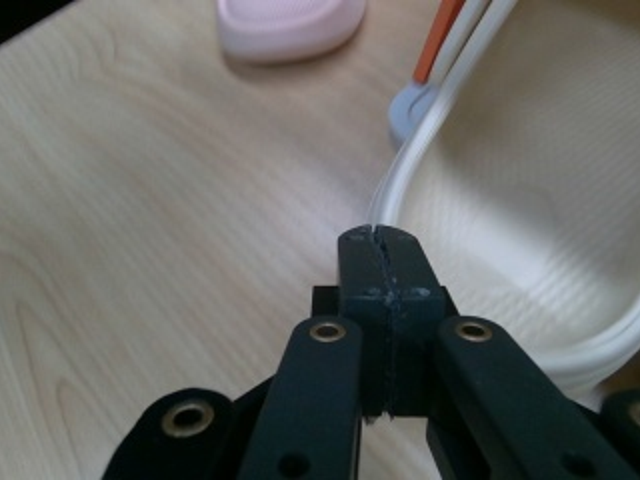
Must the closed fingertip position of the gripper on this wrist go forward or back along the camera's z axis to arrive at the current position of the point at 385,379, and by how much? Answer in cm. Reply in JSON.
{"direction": "back", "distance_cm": 3.1}

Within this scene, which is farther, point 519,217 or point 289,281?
point 289,281

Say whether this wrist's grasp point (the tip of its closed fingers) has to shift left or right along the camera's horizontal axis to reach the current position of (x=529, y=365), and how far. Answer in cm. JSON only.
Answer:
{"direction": "right", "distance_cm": 1.7}

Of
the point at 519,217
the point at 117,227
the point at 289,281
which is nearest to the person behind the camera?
the point at 519,217

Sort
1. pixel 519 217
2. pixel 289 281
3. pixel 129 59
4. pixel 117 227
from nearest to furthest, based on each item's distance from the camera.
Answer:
pixel 519 217 < pixel 289 281 < pixel 117 227 < pixel 129 59

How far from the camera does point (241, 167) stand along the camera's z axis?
22.3cm

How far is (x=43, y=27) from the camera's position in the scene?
0.324m

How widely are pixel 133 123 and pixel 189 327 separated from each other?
13.5 cm

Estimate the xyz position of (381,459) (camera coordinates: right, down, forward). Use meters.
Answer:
(0.021, 0.075, 0.147)

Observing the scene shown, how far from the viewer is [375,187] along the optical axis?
201mm

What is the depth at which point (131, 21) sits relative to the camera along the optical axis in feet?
1.007

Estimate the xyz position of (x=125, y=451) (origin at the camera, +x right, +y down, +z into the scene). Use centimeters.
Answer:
(-2.3, 2.5, 5.2)

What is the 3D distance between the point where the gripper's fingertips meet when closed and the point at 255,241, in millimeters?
98

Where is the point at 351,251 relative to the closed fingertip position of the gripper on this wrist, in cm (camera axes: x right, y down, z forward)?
(-0.7, -0.4, -1.3)

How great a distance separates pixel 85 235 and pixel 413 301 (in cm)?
19.5

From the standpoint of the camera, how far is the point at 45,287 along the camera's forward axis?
8.24 inches

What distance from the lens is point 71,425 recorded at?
17.4 centimetres

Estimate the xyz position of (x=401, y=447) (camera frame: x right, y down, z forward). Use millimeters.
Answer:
(28, 71, 147)

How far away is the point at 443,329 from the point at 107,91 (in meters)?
0.274

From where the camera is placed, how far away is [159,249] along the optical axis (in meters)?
0.207

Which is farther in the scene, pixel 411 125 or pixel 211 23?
pixel 211 23

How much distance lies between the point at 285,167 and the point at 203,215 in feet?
0.151

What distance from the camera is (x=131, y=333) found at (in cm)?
18.9

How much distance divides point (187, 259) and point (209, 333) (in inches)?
1.53

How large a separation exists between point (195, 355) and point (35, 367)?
0.237 ft

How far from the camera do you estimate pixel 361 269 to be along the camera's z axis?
9.0cm

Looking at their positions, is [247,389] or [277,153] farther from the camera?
[277,153]
